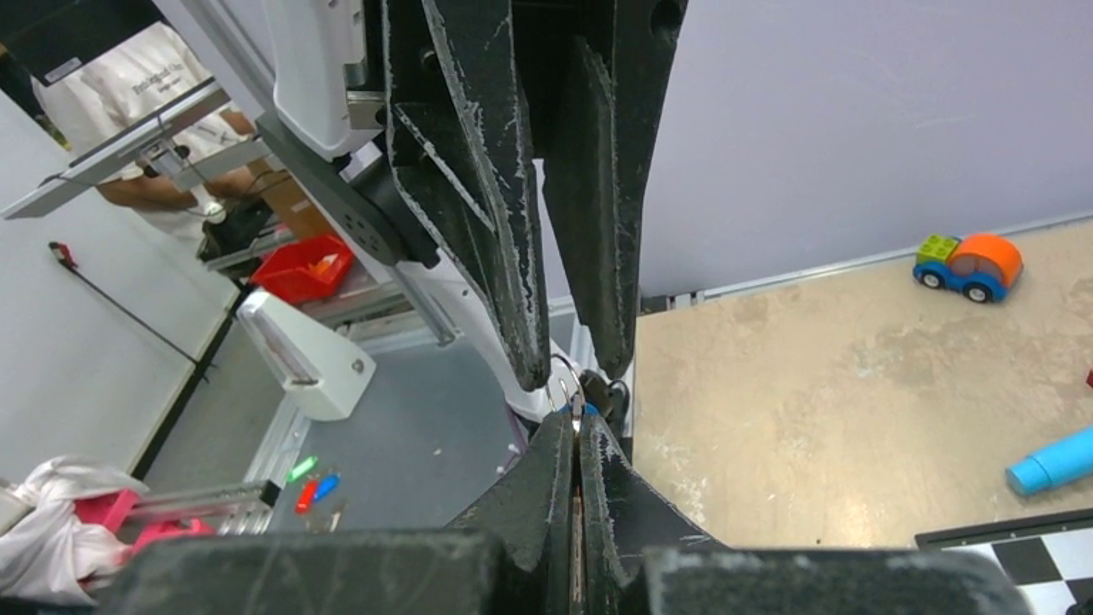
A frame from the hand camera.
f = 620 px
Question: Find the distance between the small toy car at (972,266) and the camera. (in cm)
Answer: Looks like 64.3 centimetres.

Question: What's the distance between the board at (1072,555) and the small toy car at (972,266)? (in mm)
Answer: Roughly 306 millimetres.

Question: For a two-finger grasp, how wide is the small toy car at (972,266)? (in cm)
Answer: I'd put it at 6.0 centimetres.

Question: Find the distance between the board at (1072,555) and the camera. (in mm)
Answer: That's 459 millimetres.

